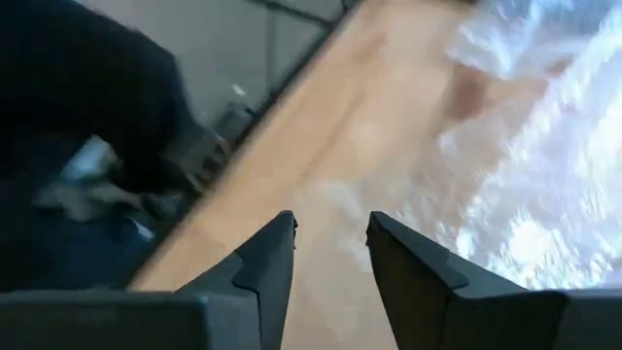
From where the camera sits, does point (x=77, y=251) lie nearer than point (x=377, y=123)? yes
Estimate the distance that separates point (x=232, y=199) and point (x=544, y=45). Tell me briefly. Close to 343 millimeters.
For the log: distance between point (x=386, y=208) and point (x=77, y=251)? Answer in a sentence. It's about 214 millimeters.
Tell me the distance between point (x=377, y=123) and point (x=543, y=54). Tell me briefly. Just about 198 millimeters.
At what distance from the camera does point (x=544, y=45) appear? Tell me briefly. Maybe 318 millimeters.
